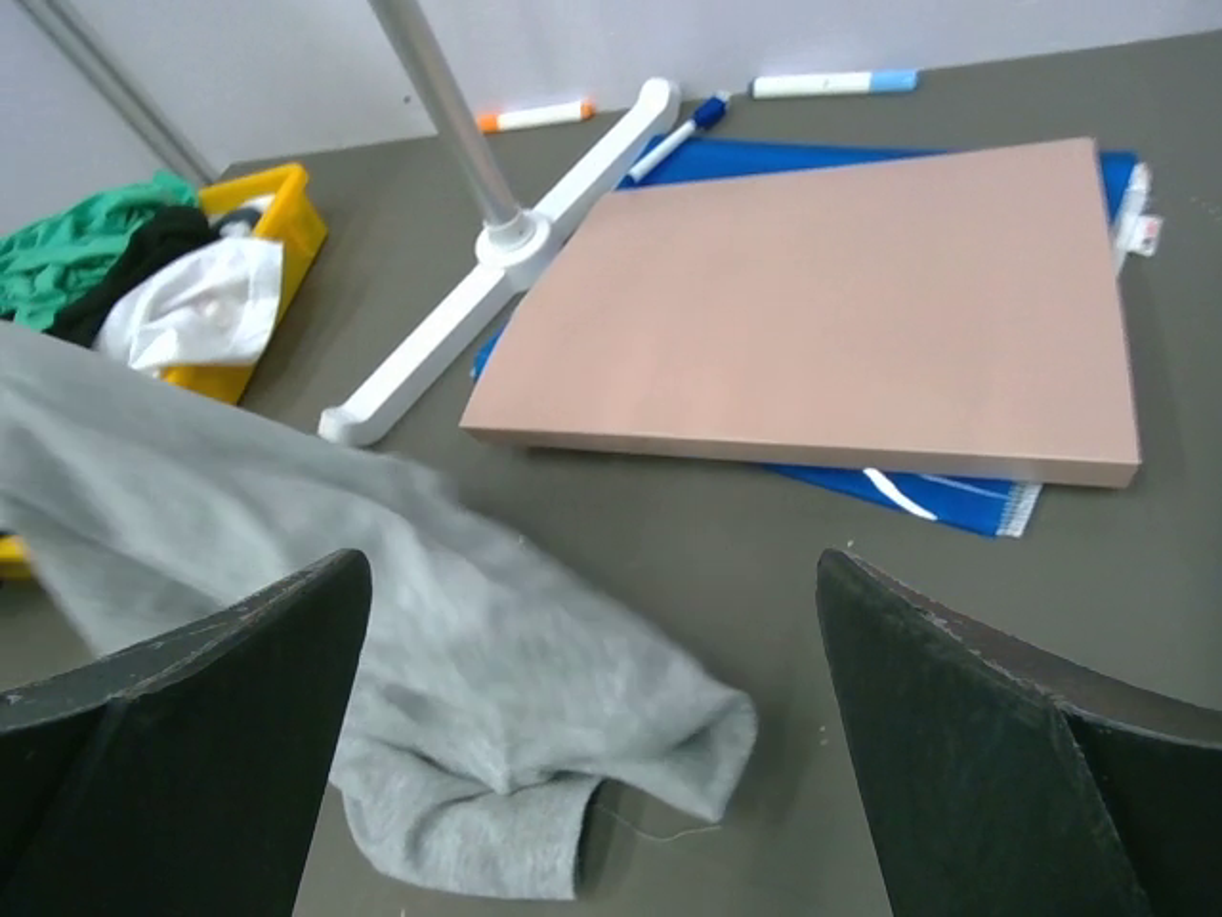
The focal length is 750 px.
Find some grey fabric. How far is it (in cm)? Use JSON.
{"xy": [510, 688], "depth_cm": 28.0}
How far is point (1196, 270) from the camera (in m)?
0.358
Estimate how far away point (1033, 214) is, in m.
0.385
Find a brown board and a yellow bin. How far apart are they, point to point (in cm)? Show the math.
Brown board: at (913, 314), depth ~ 36.4 cm
Yellow bin: at (291, 220), depth ~ 61.6 cm
Offset across the image ~ 43.3 cm
Depth offset = 61.6 - 36.4 = 25.2 cm
Straight-line distance = sqrt(offset across the image**2 + depth offset**2) = sqrt(43.3**2 + 25.2**2) = 50.1 cm
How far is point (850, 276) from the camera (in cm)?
39.4
